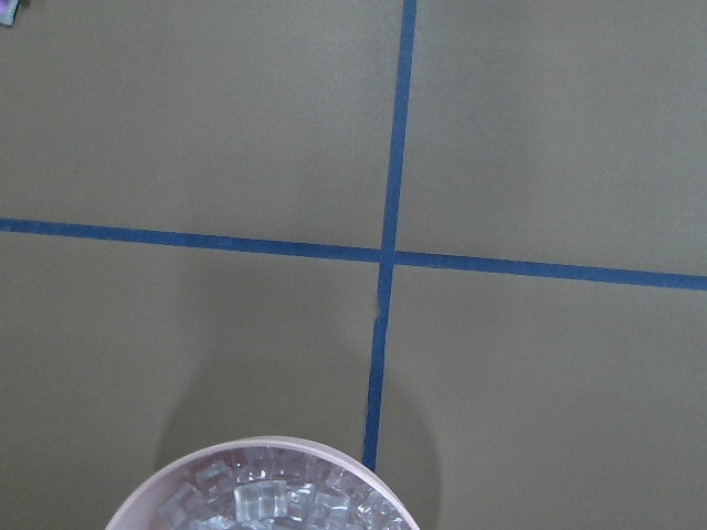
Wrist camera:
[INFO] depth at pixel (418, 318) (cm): 37.0
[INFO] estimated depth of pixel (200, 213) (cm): 38.3
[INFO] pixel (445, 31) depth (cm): 38.0
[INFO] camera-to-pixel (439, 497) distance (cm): 36.2
